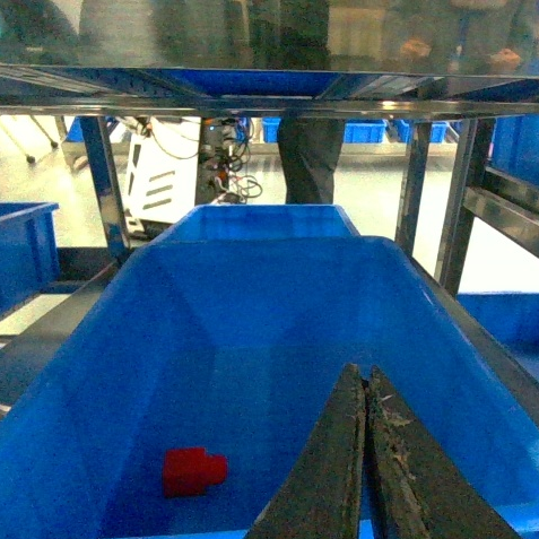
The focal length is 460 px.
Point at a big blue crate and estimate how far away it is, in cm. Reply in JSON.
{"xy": [487, 453], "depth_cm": 30.2}
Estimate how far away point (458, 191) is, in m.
0.980
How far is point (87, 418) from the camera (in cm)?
36.2
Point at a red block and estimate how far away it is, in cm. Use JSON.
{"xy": [194, 470], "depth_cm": 40.9}
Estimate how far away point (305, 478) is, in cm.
6.9
